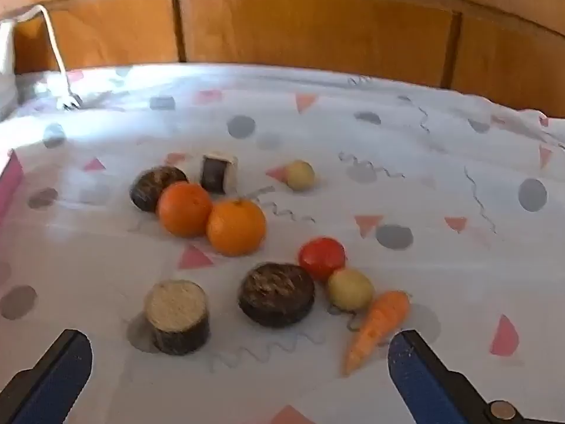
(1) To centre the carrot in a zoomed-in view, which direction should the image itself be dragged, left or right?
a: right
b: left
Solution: b
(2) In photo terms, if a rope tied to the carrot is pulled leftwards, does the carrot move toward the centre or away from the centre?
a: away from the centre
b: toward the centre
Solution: b
